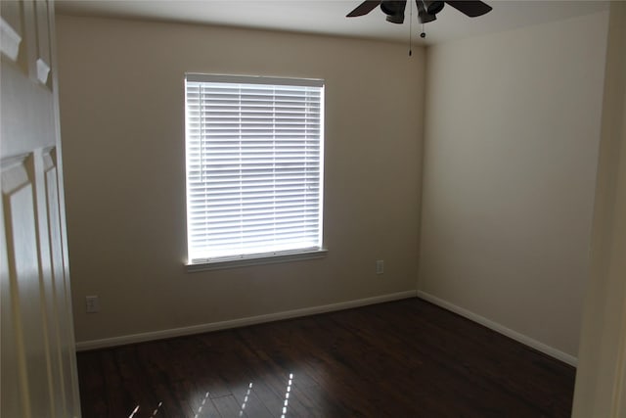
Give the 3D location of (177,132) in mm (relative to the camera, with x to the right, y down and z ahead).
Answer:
(-1022, -575, 3670)

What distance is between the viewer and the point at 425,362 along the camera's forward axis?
3.45m

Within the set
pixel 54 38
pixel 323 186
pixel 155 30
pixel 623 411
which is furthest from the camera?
pixel 323 186

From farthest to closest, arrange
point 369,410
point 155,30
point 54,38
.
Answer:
point 155,30 → point 369,410 → point 54,38

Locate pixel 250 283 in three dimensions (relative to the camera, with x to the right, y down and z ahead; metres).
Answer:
(-0.52, 0.63, 4.10)

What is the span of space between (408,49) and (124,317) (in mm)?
3322

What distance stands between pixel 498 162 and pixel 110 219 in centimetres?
302

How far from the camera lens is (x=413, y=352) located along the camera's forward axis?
3605 mm

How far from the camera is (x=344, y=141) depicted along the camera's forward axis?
14.0 ft

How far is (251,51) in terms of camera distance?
3.81 metres

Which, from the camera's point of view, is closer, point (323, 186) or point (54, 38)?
point (54, 38)

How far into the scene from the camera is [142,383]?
3.14 m

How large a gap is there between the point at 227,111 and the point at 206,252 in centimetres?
114

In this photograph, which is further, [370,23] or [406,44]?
[406,44]

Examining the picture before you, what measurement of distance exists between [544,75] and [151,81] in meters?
2.83

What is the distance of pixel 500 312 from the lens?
3.97 meters

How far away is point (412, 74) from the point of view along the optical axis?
14.8 feet

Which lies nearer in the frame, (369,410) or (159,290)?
(369,410)

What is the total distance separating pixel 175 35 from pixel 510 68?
2528 mm

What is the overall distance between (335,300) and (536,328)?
66.5 inches

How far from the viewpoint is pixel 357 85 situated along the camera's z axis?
167 inches

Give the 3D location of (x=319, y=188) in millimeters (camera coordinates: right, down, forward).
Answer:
(56, -181, 4281)

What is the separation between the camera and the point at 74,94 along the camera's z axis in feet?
11.0
